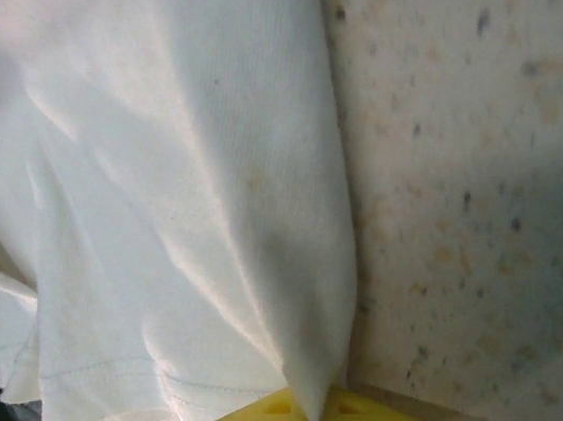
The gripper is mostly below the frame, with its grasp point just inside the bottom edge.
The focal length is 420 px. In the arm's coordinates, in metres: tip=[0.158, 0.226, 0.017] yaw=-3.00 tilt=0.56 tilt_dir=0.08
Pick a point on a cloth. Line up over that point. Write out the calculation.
Cloth: pixel (158, 182)
Where the gripper would land: (335, 386)
Gap right in the picture ≈ -0.047 m
Gap up in the picture ≈ 0.045 m
Picture right, in the arm's axes = (cos(yaw), sin(yaw)) = (cos(-3.00), sin(-3.00)) = (-0.990, -0.141)
Picture up, in the arm's axes = (-sin(yaw), cos(yaw)) = (0.141, -0.990)
Move = gap right · picture right + gap up · picture up = -0.047 · (-0.990, -0.141) + 0.045 · (0.141, -0.990) = (0.053, -0.038) m
Target = tip + move = (0.158, 0.226) + (0.053, -0.038) = (0.211, 0.188) m
Distance to move = √(0.053² + (-0.038)²) = 0.065 m
Lined up already (within 0.02 m)? 0.065 ≥ 0.02, so no
